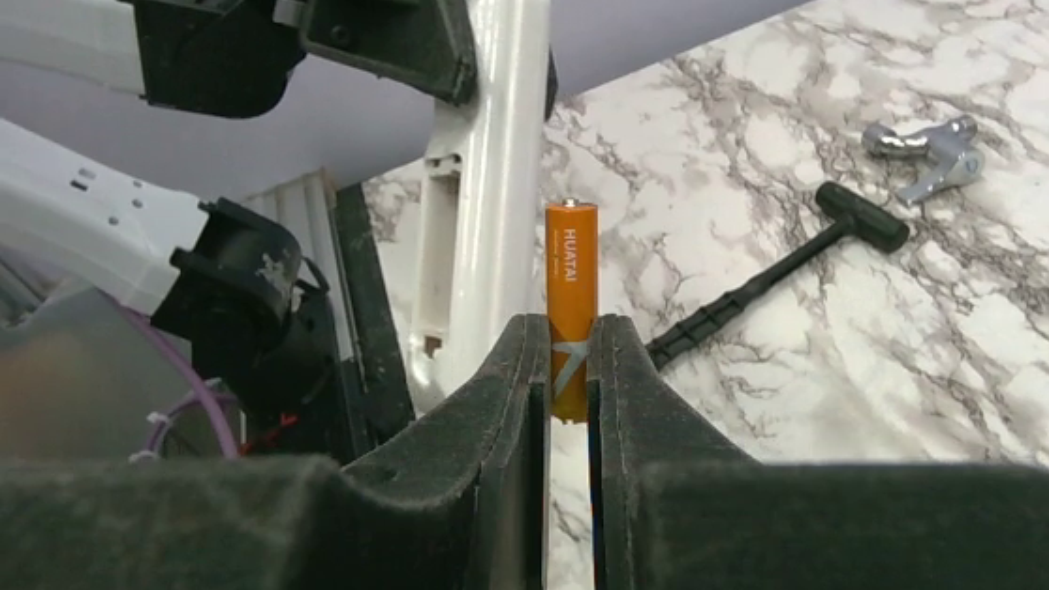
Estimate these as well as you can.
The real-world length of the orange battery at 570,218 comes to approximately 4 cm.
